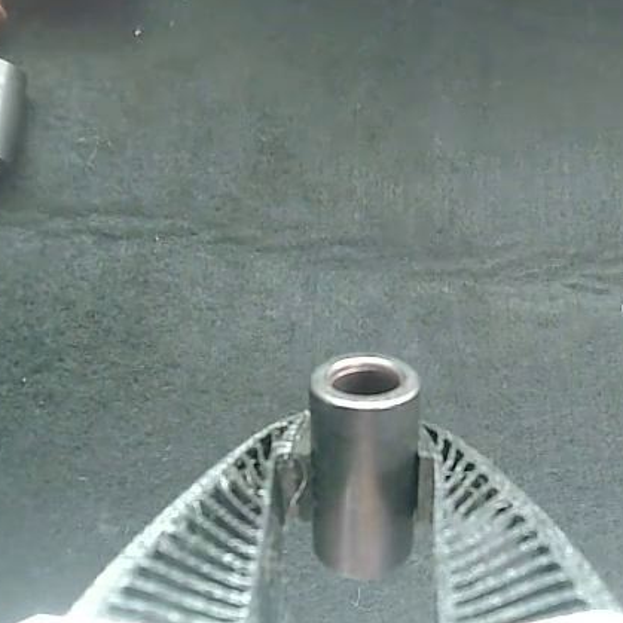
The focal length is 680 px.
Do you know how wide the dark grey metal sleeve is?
1.9 cm
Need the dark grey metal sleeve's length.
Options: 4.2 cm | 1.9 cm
4.2 cm
